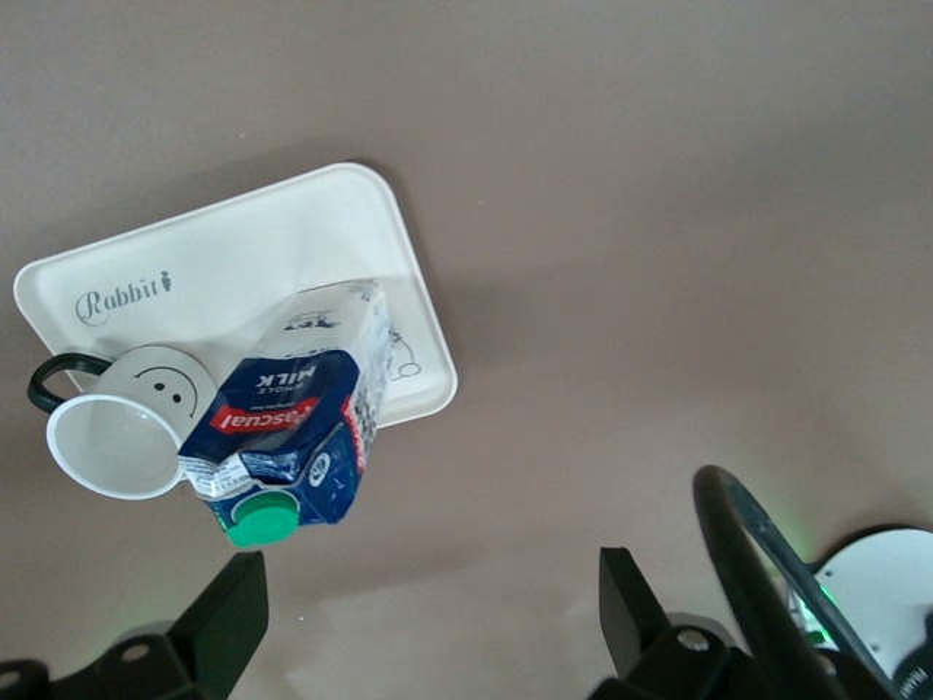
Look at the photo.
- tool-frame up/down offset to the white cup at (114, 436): Down 0.040 m.
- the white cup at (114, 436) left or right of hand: Left.
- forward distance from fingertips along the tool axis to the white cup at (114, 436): 0.280 m.
